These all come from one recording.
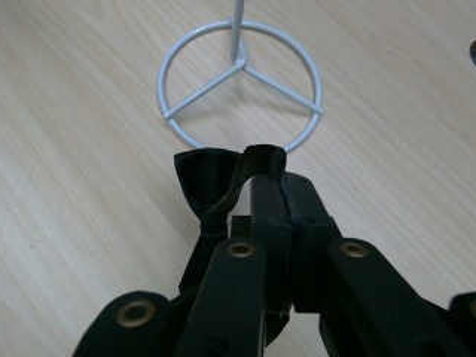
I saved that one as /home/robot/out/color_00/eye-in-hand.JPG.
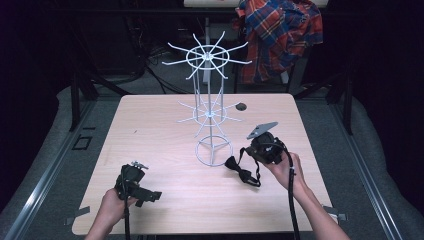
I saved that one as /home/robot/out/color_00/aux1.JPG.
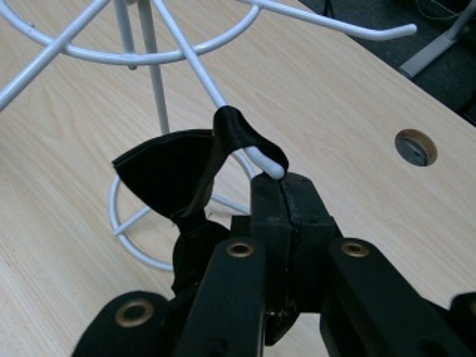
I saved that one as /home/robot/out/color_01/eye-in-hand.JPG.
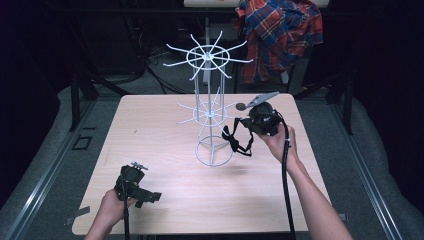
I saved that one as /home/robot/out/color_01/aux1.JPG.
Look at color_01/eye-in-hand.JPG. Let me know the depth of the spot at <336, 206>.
12.5 inches.
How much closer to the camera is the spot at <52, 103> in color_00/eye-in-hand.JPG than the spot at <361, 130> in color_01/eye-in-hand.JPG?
4.4 inches.
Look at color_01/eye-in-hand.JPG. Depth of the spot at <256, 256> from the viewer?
2.8 inches.
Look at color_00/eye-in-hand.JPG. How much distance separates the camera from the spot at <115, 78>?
10.5 inches.
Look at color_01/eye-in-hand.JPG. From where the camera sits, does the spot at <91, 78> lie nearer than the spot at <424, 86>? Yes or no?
Yes.
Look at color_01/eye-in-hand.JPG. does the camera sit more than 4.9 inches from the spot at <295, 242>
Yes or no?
No.
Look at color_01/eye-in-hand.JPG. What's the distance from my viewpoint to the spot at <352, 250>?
2.9 inches.
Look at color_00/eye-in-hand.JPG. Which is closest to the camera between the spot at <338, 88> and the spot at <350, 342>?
The spot at <350, 342>.
